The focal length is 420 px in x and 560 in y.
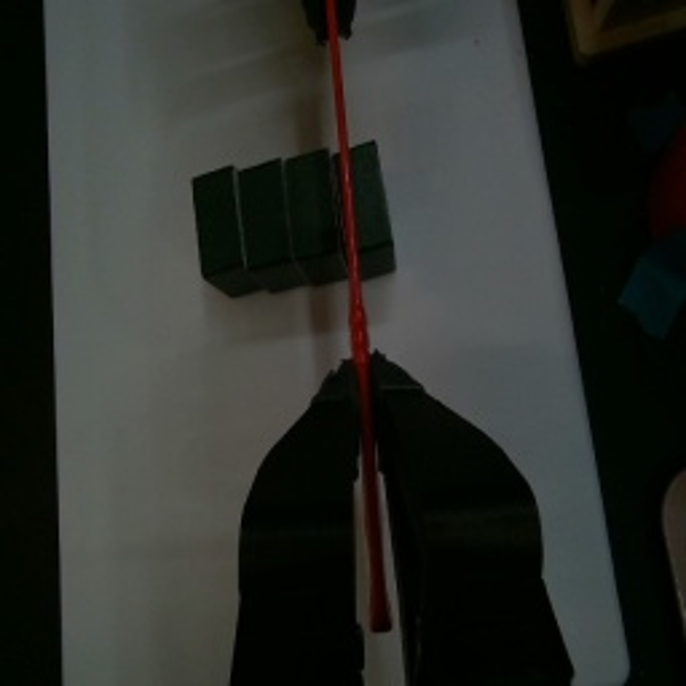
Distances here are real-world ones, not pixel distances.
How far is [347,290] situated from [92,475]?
0.152 meters

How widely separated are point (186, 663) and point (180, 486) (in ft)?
0.210

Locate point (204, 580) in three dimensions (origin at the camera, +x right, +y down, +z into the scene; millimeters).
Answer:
(-70, 88, 206)

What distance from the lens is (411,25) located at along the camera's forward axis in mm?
217

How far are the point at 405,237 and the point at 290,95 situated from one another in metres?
0.085

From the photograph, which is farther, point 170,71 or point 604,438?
point 170,71

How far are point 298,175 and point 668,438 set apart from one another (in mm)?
186

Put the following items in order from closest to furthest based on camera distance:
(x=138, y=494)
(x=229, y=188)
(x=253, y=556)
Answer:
(x=253, y=556), (x=229, y=188), (x=138, y=494)

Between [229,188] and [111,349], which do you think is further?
[111,349]

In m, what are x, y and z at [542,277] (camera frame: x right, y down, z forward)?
(0.094, -0.024, 0.199)

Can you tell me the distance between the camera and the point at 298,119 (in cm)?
22.0

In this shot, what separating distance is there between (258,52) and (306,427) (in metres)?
0.189

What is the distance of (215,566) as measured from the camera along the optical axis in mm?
206

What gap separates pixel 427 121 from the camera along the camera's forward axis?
0.695 ft

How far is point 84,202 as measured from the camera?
232mm

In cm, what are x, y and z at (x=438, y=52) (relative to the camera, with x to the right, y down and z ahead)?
(4.8, -11.2, 21.4)

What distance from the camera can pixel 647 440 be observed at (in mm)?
187

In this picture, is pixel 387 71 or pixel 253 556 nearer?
pixel 253 556

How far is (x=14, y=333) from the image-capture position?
0.755ft

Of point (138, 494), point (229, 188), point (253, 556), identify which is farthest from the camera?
point (138, 494)

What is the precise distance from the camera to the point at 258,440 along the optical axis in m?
0.209

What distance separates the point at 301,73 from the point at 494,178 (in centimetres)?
10.9

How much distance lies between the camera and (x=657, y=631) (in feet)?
0.592
